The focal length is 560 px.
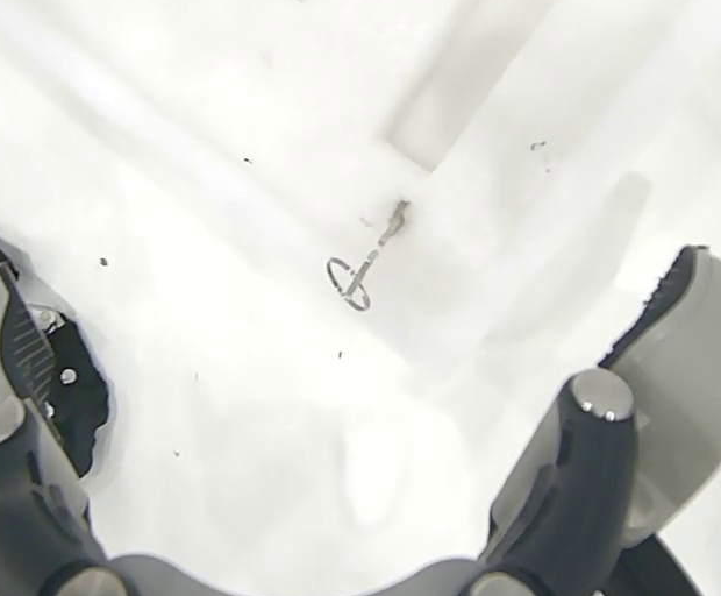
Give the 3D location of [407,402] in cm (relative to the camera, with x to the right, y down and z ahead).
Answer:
(1.9, 4.3, 25.0)

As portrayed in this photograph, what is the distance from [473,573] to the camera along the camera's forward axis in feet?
0.220

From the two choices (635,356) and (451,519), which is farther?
(451,519)

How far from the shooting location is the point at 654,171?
0.195m

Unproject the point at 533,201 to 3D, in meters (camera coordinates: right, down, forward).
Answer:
(0.055, -0.032, 0.179)

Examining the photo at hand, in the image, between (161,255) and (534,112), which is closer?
(534,112)

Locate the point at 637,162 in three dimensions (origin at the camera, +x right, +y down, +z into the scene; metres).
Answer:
(0.097, -0.049, 0.195)

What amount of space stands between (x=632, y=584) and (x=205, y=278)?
21.8 centimetres

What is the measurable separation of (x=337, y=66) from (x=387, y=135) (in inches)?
1.22

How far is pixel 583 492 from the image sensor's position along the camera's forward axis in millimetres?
77

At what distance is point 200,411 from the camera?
28.7cm

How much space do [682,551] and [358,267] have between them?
168 mm

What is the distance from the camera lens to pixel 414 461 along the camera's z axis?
0.257 metres

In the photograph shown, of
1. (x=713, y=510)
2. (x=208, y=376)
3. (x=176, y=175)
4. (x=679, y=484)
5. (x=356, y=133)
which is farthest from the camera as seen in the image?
(x=208, y=376)

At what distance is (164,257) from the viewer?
27.0 cm

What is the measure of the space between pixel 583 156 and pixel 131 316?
0.743 ft

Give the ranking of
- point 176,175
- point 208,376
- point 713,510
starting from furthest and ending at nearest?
point 208,376 > point 176,175 > point 713,510

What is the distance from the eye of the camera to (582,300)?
0.216 m

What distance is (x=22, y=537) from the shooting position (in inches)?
2.62

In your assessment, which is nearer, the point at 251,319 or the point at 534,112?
the point at 534,112

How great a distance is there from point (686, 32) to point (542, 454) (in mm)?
141

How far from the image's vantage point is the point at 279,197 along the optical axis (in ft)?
0.676

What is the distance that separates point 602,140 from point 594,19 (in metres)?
0.037
